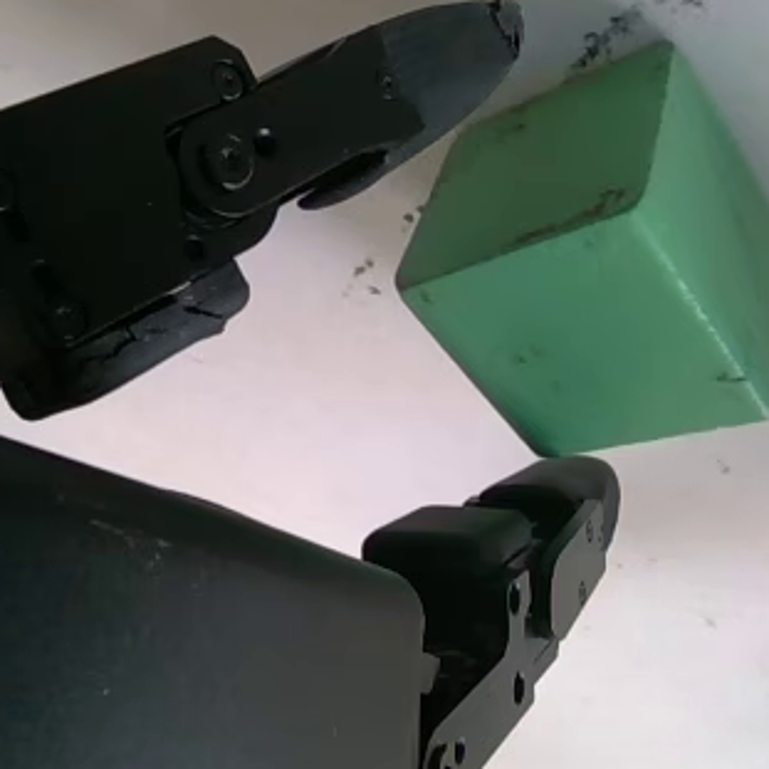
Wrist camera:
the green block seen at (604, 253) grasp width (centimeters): 6.7
